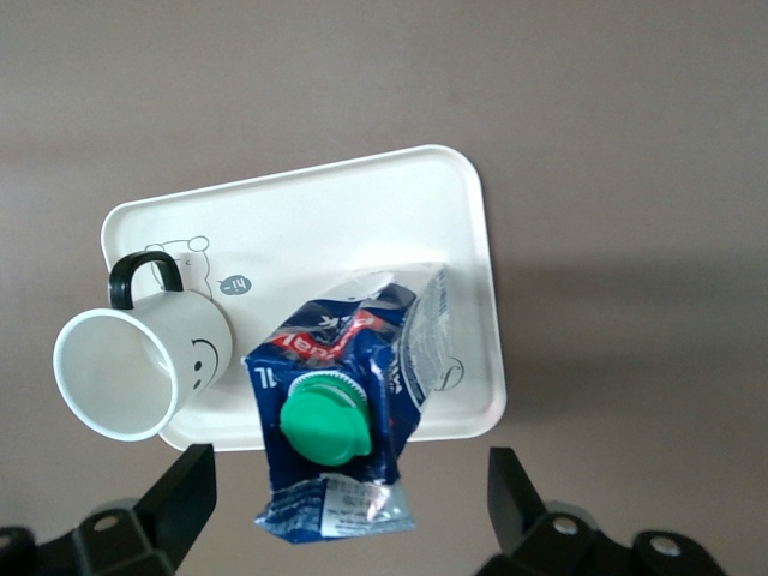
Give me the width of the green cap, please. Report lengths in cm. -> 3.3 cm or so.
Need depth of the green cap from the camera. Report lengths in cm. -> Close to 16.3 cm.
